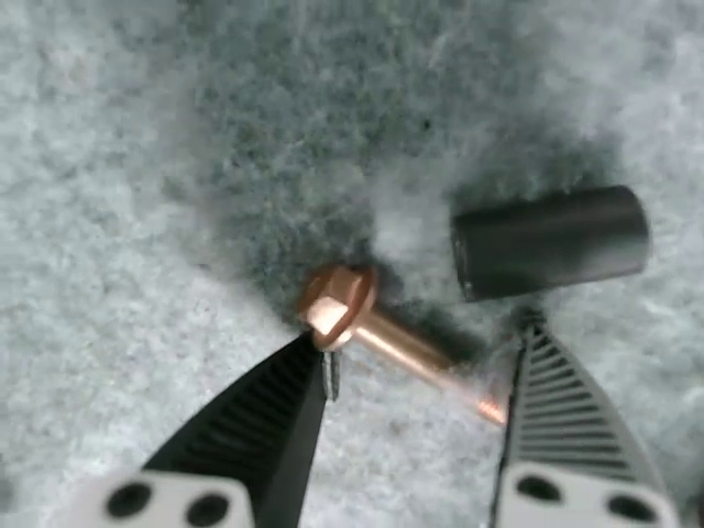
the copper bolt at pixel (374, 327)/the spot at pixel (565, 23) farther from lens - the copper bolt at pixel (374, 327)
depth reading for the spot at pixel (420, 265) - 0.107 metres
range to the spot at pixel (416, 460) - 0.131 metres
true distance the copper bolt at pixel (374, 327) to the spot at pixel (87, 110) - 0.072 metres
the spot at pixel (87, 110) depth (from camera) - 0.095 metres
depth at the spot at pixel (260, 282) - 0.110 metres
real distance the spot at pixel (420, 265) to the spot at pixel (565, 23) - 0.052 metres
